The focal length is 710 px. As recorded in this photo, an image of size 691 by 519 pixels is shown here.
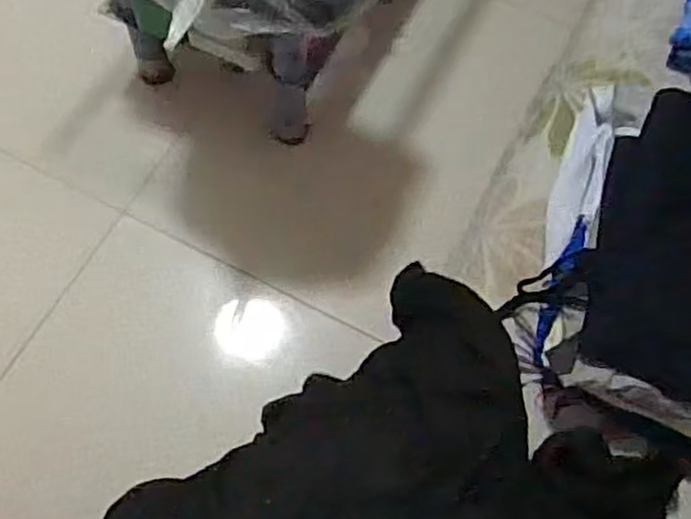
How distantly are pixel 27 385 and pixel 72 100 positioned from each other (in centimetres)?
62.1

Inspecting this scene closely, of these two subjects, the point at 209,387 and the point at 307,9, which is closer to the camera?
the point at 307,9

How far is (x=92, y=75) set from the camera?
142.7 centimetres

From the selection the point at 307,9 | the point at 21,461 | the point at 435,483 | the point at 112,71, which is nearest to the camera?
the point at 435,483

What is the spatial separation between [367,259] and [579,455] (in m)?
0.75

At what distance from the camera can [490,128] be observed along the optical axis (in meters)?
1.31

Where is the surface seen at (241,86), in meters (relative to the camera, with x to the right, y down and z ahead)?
(-0.202, -0.330, 1.350)

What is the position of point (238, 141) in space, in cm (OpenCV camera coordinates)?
(-21.5, -23.3, 139.5)

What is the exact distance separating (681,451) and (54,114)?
4.273ft

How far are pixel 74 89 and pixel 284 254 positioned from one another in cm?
55.4

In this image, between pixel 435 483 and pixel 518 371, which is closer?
pixel 435 483

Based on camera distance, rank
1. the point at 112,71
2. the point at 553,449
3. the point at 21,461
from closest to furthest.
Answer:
1. the point at 553,449
2. the point at 21,461
3. the point at 112,71

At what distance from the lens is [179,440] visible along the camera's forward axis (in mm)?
1172

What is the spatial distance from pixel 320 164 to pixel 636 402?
845mm

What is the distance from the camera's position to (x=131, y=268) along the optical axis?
4.014 feet

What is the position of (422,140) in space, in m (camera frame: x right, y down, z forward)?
(0.148, -0.236, 1.423)

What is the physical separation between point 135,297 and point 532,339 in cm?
73.3

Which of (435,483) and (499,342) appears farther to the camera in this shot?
(499,342)

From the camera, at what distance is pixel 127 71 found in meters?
1.42

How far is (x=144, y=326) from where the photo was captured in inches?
47.28

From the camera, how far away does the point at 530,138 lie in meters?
0.88

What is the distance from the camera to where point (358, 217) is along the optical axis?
1.36 m

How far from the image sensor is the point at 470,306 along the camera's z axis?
0.76 metres
